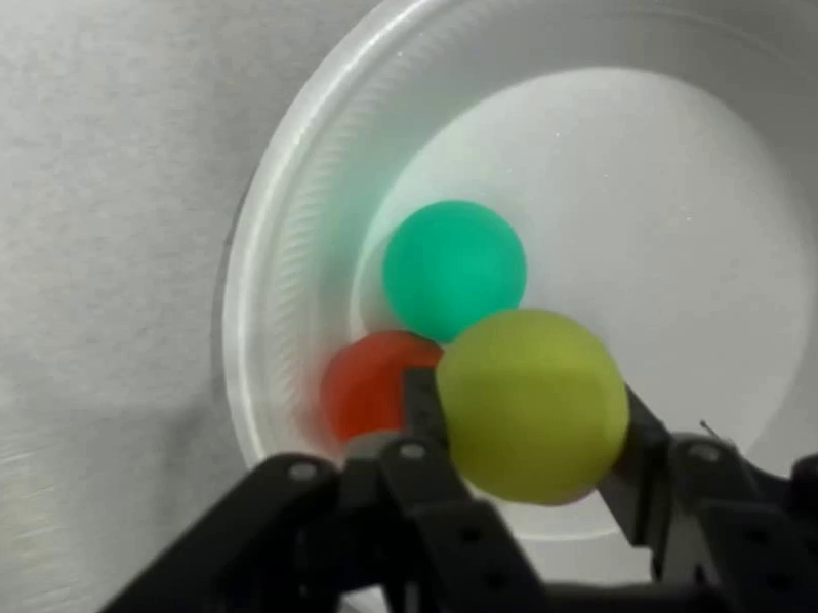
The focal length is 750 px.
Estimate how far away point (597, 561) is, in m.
0.253
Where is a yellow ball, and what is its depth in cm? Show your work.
Position in the image: (531, 383)
Opposite edges: (515, 309), (554, 504)
Span in the image = √((554 − 515)² + (504 − 309)²) = 199 px
Real span ≈ 4.2 cm
Depth = focal length × real span ÷ span in the image = 750 × 4.2 ÷ 199 = 15.8 cm
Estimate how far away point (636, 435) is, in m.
0.142
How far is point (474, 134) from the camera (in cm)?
21.9
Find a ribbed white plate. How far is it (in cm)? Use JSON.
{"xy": [672, 99], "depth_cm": 22.5}
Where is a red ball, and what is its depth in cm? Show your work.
Position in the image: (362, 409)
Opposite edges: (340, 440), (400, 331)
Span in the image = √((400 − 340)² + (440 − 331)²) = 124 px
Real span ≈ 3.5 cm
Depth = focal length × real span ÷ span in the image = 750 × 3.5 ÷ 124 = 21.2 cm
